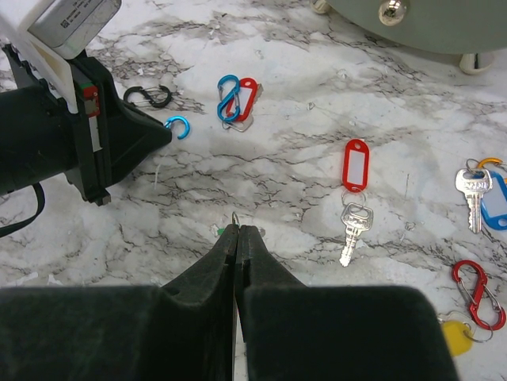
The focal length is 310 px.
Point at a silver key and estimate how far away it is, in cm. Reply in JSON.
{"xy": [474, 188], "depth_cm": 25.1}
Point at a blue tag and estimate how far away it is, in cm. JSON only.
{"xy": [493, 204], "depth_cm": 24.5}
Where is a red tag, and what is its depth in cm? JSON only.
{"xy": [249, 87], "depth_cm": 30.4}
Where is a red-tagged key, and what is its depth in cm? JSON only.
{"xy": [354, 178], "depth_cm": 26.6}
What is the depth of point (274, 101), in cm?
30.0
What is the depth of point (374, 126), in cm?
27.9
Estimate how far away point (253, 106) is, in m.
0.301
